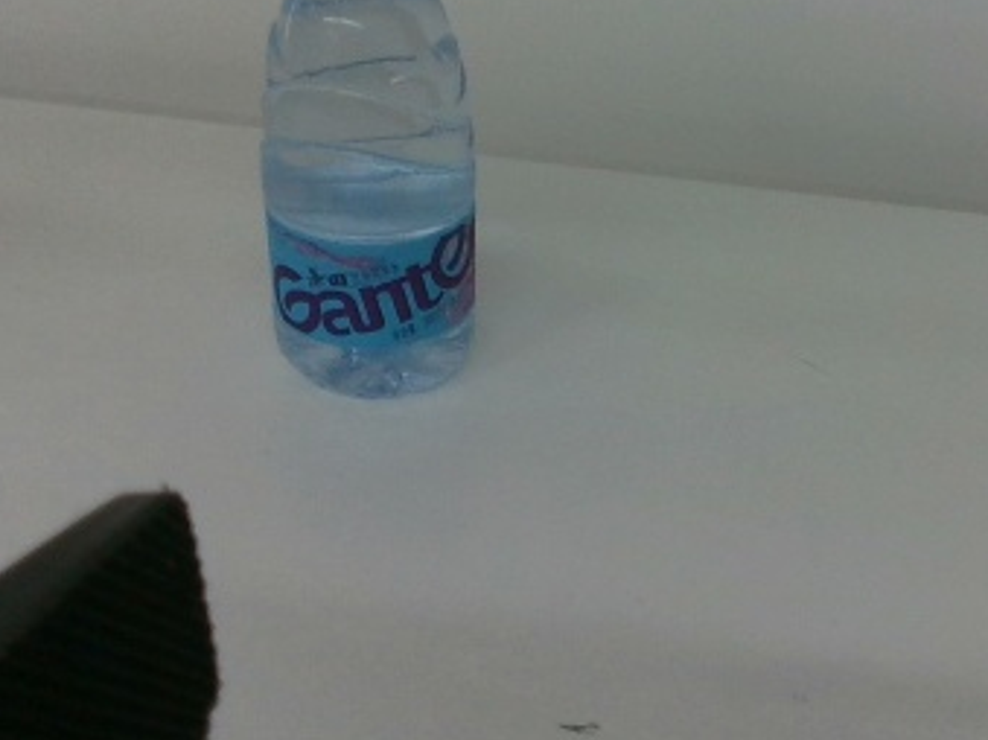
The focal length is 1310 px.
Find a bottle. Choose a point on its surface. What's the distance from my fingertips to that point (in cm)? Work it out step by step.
Where the fingertips would meet: pixel (734, 606), depth: about 11.9 cm
Bottle: pixel (365, 71), depth: about 37.9 cm
Ahead = object depth - fingertip depth = 37.9 - 11.9 = 26.0 cm
Right of the fingertips: about -9.0 cm
Down from the fingertips: about -8.4 cm
Total distance = sqrt(ahead^2 + right^2 + down^2) = sqrt(26.0^2 + (-9.0)^2 + (-8.4)^2) = 28.8 cm
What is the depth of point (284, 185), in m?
0.39
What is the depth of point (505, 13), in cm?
62.7
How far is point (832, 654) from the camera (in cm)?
35.7
